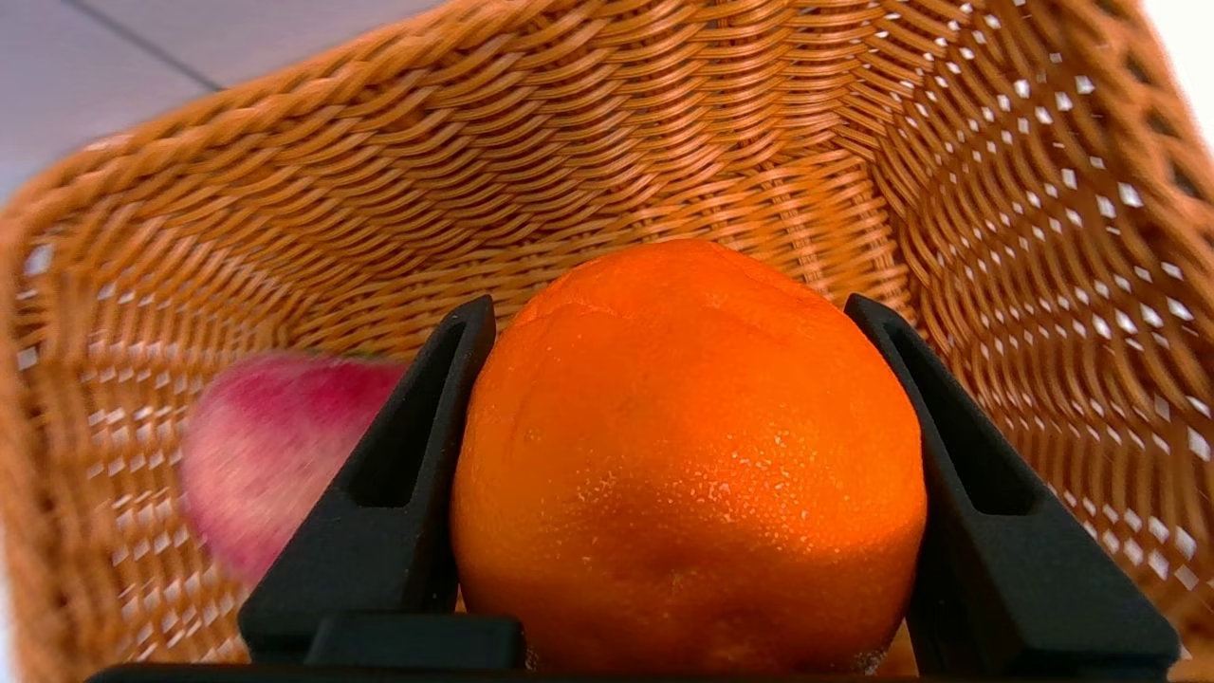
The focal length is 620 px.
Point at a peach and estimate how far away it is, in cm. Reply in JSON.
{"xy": [270, 446], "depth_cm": 17.8}
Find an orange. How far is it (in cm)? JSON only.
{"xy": [688, 454], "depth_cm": 7.2}
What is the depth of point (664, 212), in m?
0.23
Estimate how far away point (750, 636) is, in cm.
7.5
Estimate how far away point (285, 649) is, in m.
0.07
